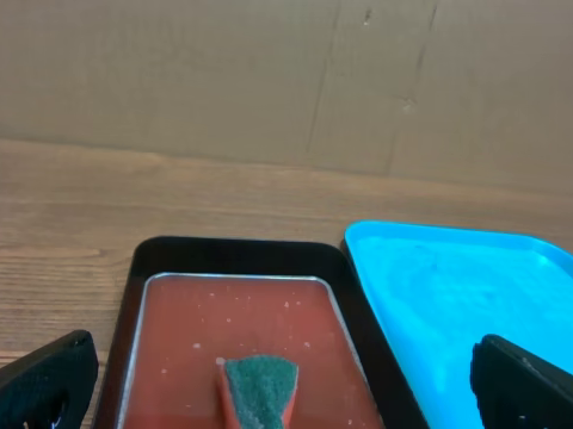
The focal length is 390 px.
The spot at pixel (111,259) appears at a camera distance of 36.6 cm.
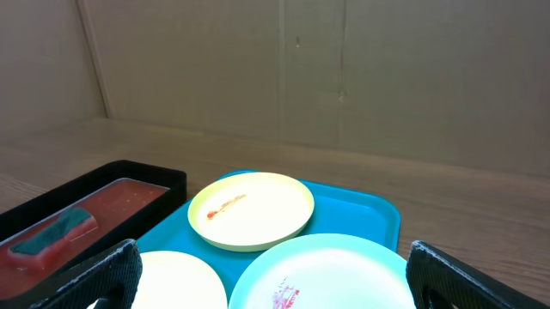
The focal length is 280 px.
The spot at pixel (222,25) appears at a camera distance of 65.7 cm.
